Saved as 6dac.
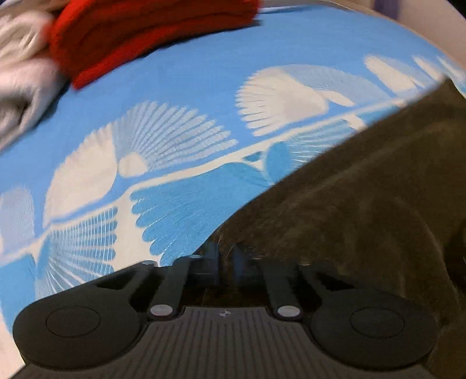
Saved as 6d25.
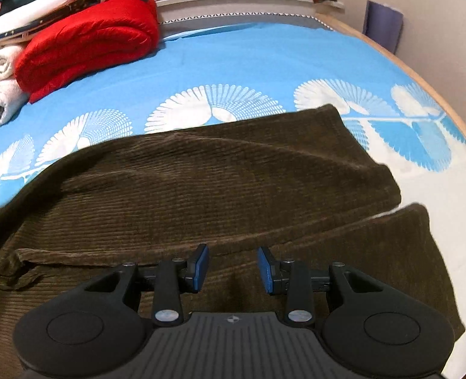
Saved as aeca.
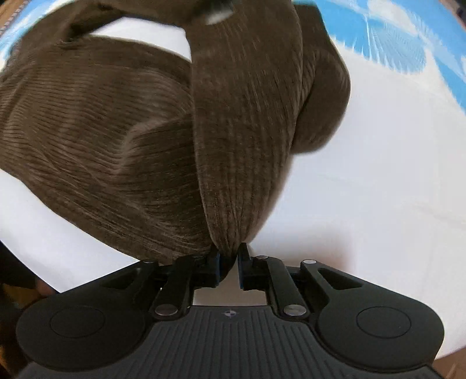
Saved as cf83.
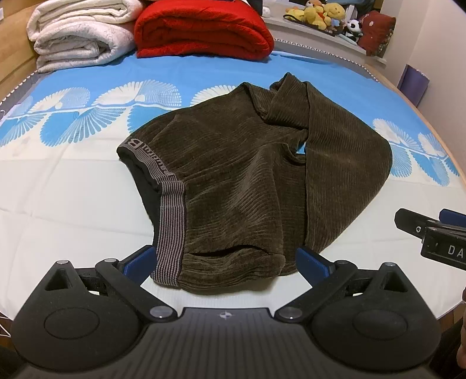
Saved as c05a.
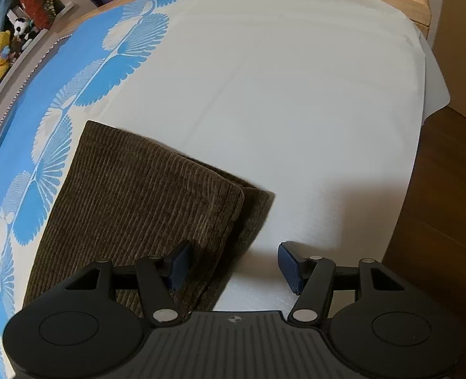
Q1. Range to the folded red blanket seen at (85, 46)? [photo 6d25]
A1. 48.0 centimetres

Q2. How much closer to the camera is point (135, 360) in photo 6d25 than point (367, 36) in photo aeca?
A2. 16.8 centimetres

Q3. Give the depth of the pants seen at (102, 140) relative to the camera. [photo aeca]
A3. 15.1 centimetres

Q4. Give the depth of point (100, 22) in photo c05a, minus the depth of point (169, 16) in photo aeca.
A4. 30.7 centimetres

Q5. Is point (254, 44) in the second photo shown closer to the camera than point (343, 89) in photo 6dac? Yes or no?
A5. No

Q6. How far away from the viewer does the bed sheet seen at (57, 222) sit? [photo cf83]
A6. 27.8 centimetres

